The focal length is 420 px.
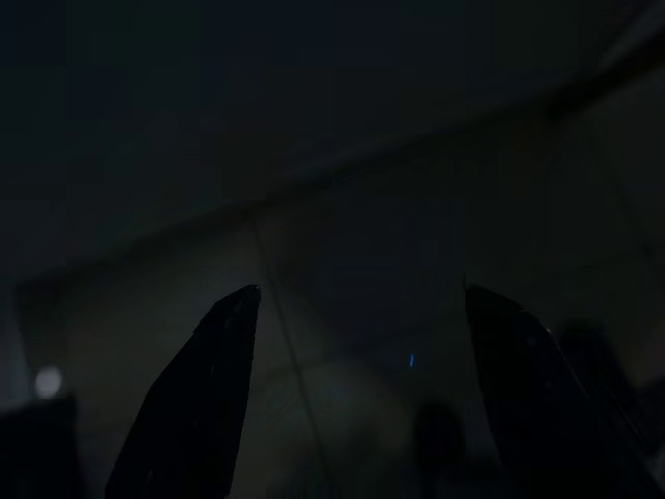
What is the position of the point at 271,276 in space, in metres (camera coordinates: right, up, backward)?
(-0.097, -0.040, -0.685)

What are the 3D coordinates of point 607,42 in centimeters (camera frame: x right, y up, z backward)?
(33.3, 25.3, -49.6)

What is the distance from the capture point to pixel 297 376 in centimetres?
65.2

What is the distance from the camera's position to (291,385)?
651 millimetres

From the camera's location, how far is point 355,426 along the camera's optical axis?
2.074 feet

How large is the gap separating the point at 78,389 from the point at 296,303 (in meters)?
0.407

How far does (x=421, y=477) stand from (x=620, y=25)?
63.9 centimetres

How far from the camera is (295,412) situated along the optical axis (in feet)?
2.114

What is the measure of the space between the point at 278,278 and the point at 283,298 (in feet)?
0.114

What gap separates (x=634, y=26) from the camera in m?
0.481

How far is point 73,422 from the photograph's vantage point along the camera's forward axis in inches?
27.08

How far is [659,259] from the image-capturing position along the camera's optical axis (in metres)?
0.610

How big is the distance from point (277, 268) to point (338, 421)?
0.840ft

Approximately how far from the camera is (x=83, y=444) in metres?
0.687

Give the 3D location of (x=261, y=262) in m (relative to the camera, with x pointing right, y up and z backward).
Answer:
(-0.115, -0.018, -0.691)

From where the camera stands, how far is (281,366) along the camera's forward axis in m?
0.657
